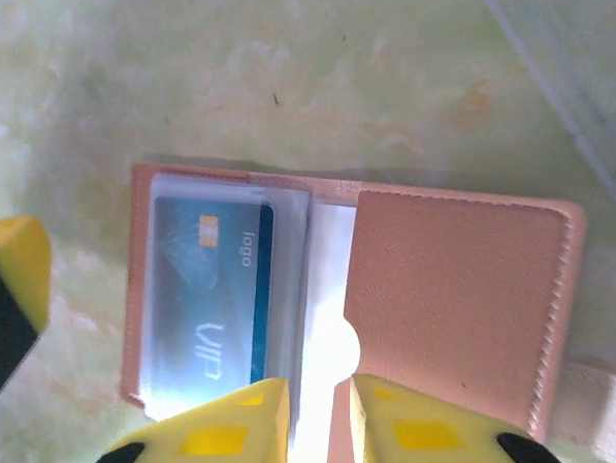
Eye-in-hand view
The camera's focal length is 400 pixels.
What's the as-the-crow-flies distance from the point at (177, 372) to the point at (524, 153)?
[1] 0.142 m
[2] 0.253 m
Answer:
[1]
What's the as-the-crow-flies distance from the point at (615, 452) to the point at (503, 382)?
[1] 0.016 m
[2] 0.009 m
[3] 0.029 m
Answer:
[3]
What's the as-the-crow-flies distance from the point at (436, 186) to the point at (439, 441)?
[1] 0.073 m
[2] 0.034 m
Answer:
[1]
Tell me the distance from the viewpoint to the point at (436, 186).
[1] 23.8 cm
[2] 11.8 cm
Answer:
[2]
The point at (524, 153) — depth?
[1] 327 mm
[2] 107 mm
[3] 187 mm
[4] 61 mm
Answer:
[2]
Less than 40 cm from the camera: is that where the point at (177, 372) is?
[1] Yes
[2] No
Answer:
[1]
